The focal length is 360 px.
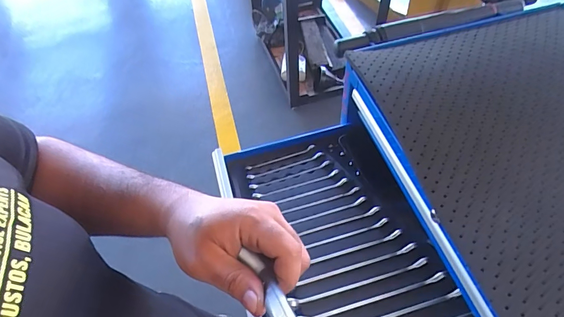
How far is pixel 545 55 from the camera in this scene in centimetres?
68.0

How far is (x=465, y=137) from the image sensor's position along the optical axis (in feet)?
1.802

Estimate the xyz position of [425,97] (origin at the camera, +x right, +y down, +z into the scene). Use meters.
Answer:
(0.229, -0.098, 0.584)

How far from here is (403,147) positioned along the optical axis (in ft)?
1.780

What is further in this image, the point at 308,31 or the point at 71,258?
the point at 308,31

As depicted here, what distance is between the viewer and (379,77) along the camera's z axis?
61.9 cm

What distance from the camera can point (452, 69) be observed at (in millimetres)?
639

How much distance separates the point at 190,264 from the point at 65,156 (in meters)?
0.202

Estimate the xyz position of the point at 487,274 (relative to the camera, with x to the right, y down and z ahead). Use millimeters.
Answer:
(246, 139, 437)

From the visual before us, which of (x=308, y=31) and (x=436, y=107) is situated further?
(x=308, y=31)

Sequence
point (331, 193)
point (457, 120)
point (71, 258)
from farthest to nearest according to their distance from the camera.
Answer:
point (331, 193) → point (457, 120) → point (71, 258)

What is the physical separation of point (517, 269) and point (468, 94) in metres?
0.286

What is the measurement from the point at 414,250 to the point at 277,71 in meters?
1.661

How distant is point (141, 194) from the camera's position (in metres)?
0.328

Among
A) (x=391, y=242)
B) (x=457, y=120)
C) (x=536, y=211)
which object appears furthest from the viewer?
(x=391, y=242)

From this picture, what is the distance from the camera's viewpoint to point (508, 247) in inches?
17.85

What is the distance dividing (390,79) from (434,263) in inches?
12.26

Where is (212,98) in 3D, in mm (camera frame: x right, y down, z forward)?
(-407, -349, 2137)

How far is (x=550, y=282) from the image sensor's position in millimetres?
427

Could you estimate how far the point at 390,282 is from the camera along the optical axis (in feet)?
1.954

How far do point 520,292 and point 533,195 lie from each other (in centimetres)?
14.7

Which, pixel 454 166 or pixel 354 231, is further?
pixel 354 231

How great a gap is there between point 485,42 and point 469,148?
0.300 metres
